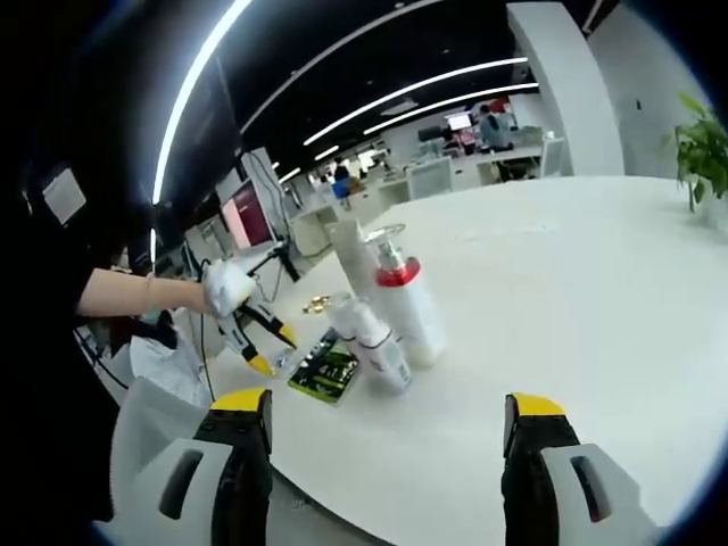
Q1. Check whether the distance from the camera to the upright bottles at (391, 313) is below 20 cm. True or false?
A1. false

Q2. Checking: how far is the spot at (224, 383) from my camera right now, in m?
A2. 0.387

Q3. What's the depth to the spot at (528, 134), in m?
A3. 2.551

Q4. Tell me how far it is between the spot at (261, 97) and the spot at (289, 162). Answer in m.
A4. 2.282

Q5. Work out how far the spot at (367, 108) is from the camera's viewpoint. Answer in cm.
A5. 411.1

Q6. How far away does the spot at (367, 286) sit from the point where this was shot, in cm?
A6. 25.2

